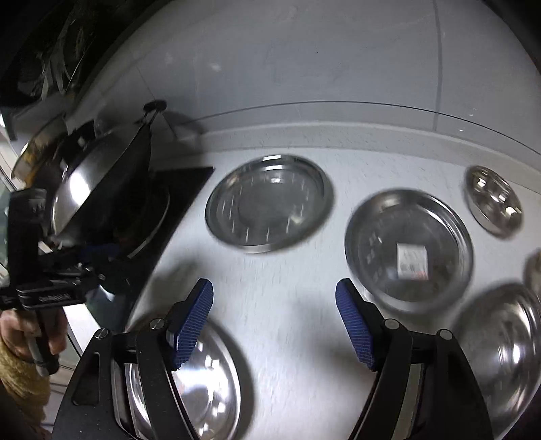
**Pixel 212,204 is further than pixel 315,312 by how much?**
Around 12.0 cm deeper.

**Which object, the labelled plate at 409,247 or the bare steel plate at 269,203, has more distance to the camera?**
The bare steel plate, by depth.

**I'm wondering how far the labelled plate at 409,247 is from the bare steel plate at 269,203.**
That's roughly 20.6 cm.

